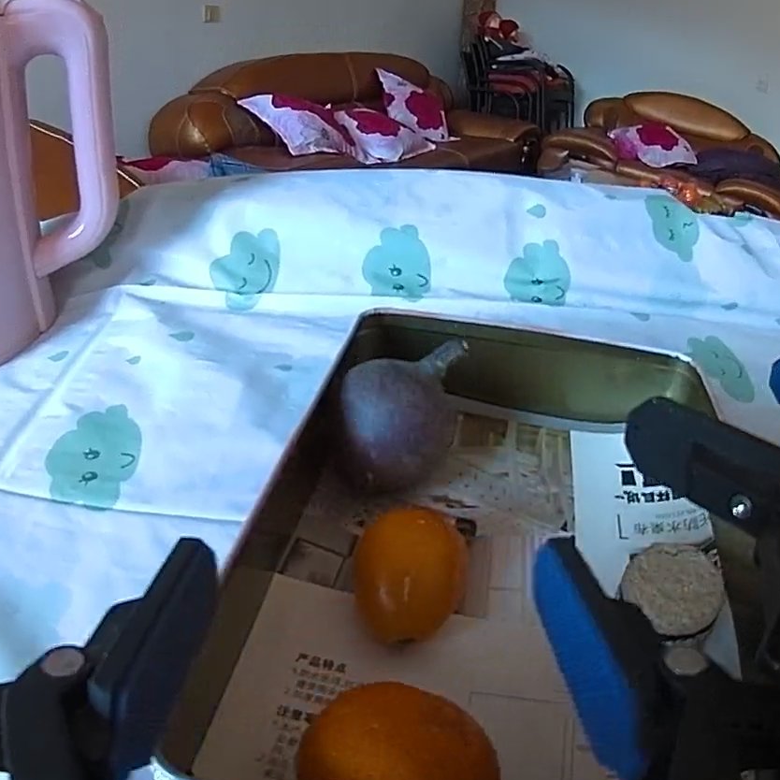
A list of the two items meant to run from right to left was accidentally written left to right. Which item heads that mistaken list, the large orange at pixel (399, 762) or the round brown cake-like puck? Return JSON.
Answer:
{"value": "the large orange"}
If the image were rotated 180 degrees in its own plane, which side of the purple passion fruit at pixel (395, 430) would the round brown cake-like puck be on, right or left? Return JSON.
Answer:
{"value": "left"}
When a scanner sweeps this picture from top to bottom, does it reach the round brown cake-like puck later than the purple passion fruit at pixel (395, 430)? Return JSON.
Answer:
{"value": "yes"}
